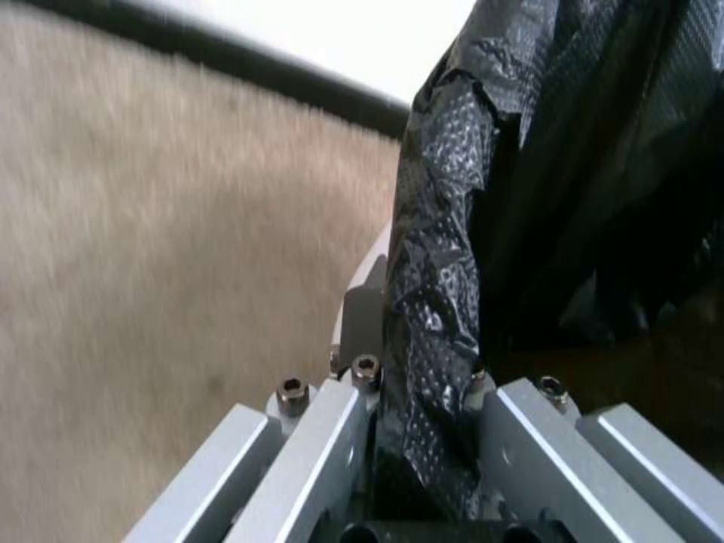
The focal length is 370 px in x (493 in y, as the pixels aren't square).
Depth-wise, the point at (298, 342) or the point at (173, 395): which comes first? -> The point at (173, 395)
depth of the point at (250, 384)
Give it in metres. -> 0.39 m
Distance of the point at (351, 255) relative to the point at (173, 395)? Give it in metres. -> 0.24 m
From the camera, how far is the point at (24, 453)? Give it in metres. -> 0.31 m
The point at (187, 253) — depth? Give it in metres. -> 0.42 m
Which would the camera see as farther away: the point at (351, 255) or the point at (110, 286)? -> The point at (351, 255)
